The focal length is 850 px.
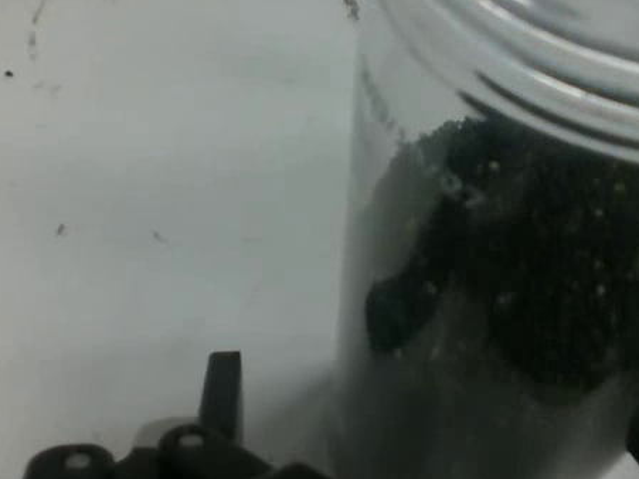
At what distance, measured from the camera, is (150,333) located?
0.243m

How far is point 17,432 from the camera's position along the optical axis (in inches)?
8.89

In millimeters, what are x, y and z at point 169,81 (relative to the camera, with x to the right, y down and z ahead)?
(-52, -55, 294)

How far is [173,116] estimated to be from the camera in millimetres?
286

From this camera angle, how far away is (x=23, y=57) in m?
0.299

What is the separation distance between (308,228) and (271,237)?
0.012 m

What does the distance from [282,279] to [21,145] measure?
0.328 feet

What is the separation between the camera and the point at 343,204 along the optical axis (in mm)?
267

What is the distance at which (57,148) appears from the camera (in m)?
0.278

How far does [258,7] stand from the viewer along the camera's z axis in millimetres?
313

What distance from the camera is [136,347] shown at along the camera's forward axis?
24.0 cm

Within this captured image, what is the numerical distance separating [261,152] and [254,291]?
0.171 ft

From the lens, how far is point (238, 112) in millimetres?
287

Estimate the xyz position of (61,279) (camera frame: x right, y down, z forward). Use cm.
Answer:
(-7.6, 1.2, 25.1)

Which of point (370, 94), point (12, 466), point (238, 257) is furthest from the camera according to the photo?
point (370, 94)

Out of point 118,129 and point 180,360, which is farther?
point 118,129

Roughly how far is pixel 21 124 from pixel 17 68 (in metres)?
0.026

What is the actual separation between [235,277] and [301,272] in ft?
0.064

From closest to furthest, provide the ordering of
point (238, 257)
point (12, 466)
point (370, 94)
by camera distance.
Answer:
1. point (12, 466)
2. point (238, 257)
3. point (370, 94)

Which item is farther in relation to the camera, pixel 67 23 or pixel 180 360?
pixel 67 23

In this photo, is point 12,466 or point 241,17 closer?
point 12,466

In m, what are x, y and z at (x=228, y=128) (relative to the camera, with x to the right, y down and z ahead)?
(-0.030, -0.037, 0.284)

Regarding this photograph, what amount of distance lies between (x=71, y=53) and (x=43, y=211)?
6.8 cm
